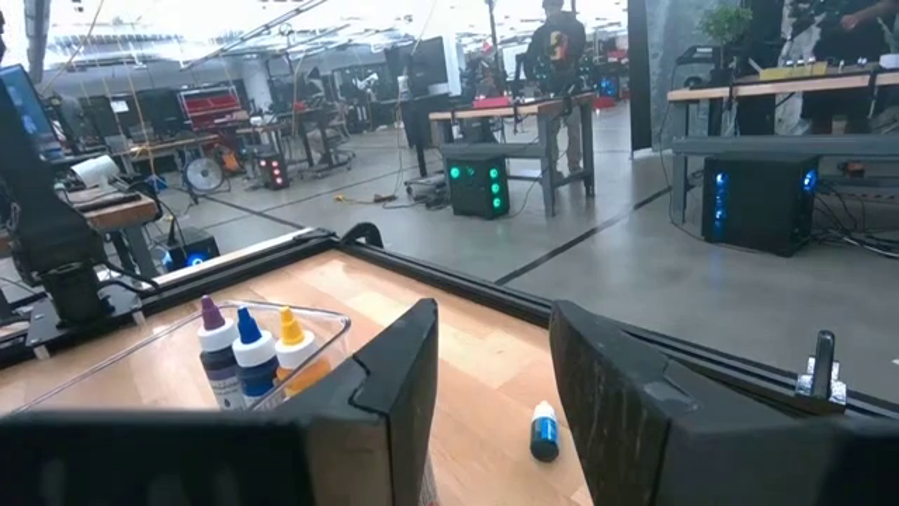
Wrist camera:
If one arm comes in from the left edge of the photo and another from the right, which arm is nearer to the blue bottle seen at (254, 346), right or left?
left
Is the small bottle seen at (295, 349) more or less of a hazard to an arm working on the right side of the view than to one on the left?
less
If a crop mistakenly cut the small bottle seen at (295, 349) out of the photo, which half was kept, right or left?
right
